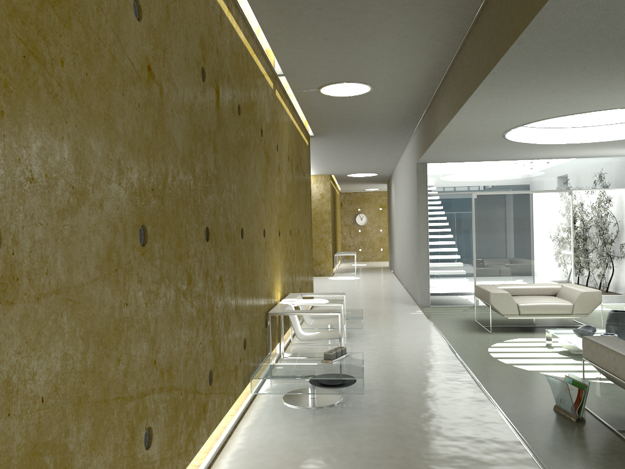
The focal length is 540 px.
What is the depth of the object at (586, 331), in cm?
601.7
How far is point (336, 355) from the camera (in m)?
4.82
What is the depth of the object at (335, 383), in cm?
451.2
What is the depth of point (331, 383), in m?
4.50
